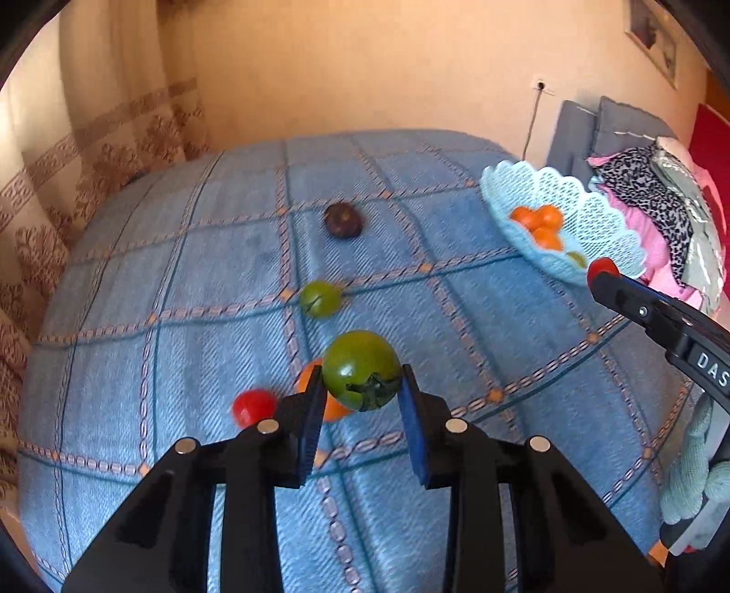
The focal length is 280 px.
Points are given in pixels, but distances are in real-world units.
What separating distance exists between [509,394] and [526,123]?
1.496m

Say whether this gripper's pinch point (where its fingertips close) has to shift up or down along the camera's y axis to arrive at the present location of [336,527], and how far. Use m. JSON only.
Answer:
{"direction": "down", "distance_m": 0.095}

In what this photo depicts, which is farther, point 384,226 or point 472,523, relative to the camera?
point 384,226

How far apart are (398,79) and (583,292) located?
1084 mm

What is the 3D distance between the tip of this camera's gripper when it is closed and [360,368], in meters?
0.029

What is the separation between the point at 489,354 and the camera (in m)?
0.197

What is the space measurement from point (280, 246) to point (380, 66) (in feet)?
3.344

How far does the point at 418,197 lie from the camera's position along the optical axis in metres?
0.325

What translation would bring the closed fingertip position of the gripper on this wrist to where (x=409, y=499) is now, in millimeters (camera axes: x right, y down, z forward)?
(28, 82, 3)

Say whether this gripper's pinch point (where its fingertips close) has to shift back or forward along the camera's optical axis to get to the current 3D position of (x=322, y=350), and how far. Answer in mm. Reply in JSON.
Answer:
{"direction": "forward", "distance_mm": 68}

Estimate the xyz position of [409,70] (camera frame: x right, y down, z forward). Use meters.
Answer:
(0.189, -0.920, 0.829)

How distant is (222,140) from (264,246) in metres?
0.990

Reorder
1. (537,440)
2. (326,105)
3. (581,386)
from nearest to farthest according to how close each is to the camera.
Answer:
(537,440)
(581,386)
(326,105)

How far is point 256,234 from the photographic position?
0.278 metres

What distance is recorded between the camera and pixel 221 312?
8.38 inches

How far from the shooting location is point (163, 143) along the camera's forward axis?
1.729 feet

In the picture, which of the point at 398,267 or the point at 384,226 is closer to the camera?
the point at 398,267

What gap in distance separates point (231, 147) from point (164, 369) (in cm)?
109.3

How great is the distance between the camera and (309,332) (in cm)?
20.6

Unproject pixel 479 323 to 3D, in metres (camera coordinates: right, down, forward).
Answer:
(0.096, 0.018, 0.214)

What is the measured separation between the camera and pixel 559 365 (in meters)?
0.185

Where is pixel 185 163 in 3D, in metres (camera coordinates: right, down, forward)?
(-0.349, -0.273, 0.427)

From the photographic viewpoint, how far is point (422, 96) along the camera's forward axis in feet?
3.036

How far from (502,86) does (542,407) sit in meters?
1.387

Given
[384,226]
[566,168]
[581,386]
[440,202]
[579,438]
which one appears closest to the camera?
[579,438]

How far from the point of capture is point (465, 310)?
223mm

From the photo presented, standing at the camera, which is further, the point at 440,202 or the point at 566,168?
the point at 566,168
